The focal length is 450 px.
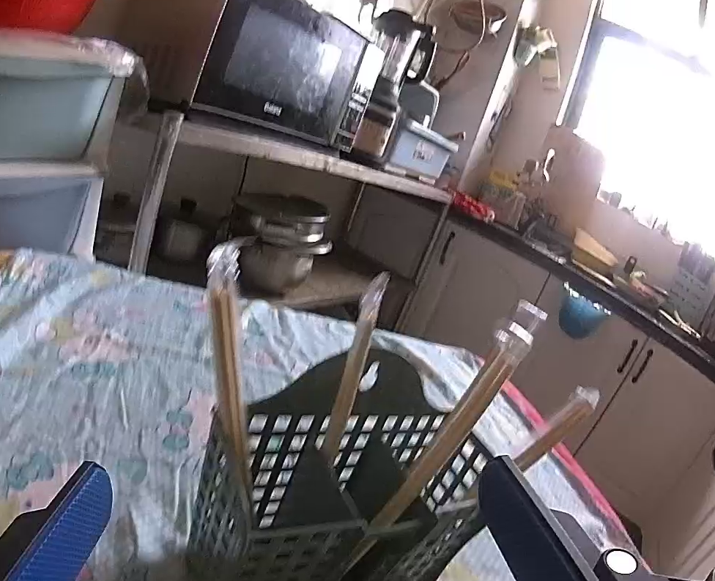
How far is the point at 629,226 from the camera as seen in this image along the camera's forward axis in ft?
5.764

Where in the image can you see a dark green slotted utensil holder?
(312, 524)

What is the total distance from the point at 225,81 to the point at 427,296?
1.181 m

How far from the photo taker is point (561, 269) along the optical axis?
1.430 metres

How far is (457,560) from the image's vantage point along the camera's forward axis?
0.323 m

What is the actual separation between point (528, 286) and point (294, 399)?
1.407 meters

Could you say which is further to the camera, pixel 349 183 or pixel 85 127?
pixel 349 183

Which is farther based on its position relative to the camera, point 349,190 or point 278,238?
point 349,190

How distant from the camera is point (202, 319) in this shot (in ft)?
1.750

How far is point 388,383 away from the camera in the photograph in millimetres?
265

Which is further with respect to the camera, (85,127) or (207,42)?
(207,42)

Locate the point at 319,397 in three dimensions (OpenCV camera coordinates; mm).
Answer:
(-20, 58, 243)

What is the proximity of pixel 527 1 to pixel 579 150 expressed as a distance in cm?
71.2

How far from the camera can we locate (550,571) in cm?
6.7

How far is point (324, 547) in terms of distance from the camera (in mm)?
192

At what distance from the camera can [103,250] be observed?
0.857m

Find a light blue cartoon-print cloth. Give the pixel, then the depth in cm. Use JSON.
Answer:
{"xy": [56, 392], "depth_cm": 31.4}

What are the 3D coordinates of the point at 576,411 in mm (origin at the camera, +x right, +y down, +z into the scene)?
(135, 68, 245)

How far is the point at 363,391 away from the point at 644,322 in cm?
140.5
